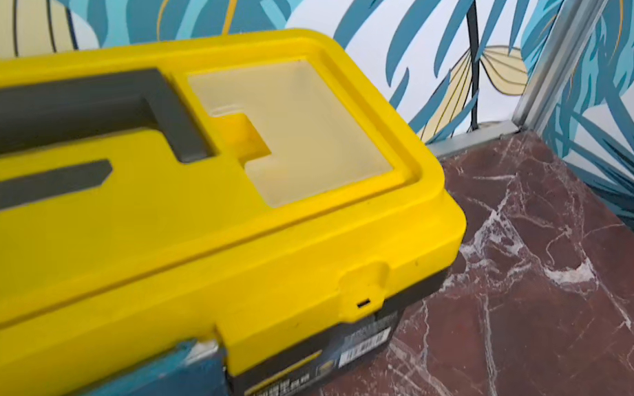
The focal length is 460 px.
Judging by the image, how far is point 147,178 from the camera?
226 millimetres

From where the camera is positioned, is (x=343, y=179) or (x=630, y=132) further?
(x=630, y=132)

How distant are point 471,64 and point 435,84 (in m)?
0.05

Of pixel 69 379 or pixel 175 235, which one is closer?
pixel 69 379

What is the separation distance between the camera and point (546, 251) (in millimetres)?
455

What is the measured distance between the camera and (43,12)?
12.99 inches

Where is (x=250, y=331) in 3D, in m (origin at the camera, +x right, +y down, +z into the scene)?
(-0.026, 0.054, 0.206)

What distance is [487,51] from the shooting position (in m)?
0.53

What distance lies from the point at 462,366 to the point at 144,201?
272 mm

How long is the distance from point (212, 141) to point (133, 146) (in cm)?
3.2

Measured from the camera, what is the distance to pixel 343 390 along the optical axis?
34.7cm

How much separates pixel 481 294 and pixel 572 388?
0.377 ft

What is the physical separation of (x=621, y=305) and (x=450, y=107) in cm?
29.3

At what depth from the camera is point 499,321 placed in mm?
394

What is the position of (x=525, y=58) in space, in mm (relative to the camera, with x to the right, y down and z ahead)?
(265, -168, 567)

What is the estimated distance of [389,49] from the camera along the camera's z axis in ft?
1.52

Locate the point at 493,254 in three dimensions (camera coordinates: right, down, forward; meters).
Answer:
(0.181, 0.053, 0.447)

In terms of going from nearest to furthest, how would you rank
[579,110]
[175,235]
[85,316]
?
[85,316], [175,235], [579,110]

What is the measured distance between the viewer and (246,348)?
0.21 meters

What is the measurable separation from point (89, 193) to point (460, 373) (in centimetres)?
28.4

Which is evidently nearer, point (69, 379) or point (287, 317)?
point (69, 379)

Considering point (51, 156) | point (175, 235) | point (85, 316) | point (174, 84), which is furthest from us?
point (174, 84)

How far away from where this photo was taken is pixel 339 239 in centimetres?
21.7
